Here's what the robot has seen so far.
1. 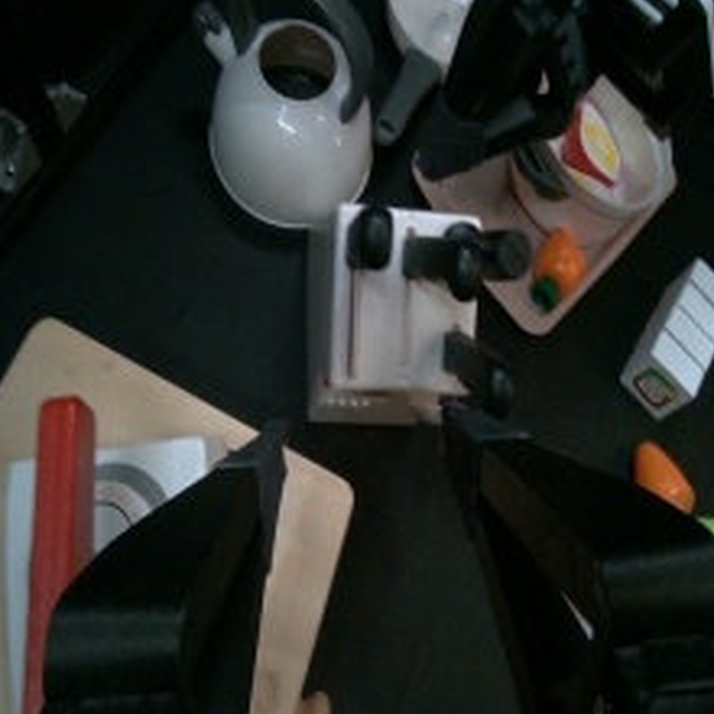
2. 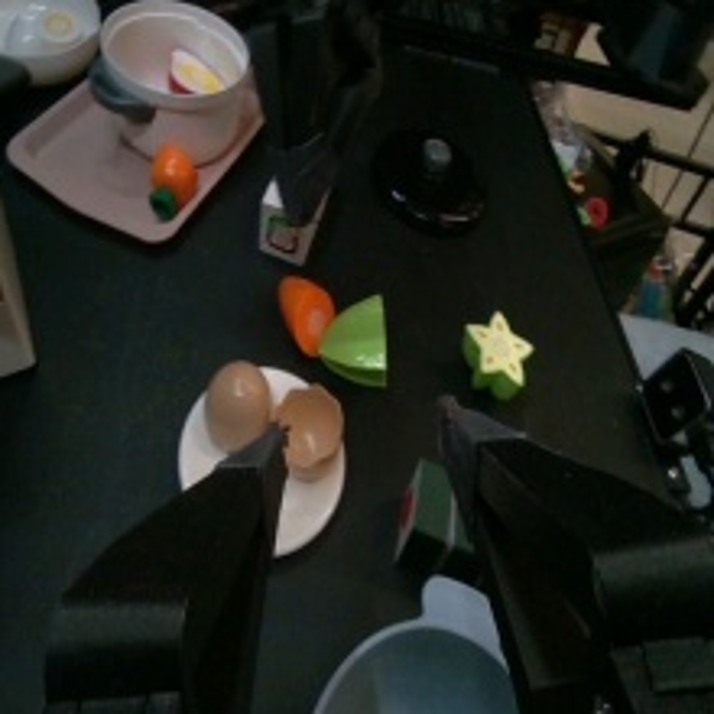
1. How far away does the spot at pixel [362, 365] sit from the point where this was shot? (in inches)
12.6 inches, roughly.
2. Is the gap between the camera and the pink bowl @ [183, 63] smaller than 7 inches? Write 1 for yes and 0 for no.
0
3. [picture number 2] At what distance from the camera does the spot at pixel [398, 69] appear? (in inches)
21.4 inches.
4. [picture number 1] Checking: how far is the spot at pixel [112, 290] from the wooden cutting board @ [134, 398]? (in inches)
Just about 5.4 inches.
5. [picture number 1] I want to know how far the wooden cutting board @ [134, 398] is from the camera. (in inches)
Maybe 8.5 inches.
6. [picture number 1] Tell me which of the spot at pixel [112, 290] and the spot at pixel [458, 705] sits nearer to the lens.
That would be the spot at pixel [458, 705].
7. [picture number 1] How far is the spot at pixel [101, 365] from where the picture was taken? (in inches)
Roughly 8.6 inches.
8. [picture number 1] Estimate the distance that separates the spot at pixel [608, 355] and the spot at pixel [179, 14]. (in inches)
approx 15.4 inches
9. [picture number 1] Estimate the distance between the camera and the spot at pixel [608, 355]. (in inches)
About 14.6 inches from the camera.
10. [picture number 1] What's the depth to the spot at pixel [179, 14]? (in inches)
Maybe 16.2 inches.
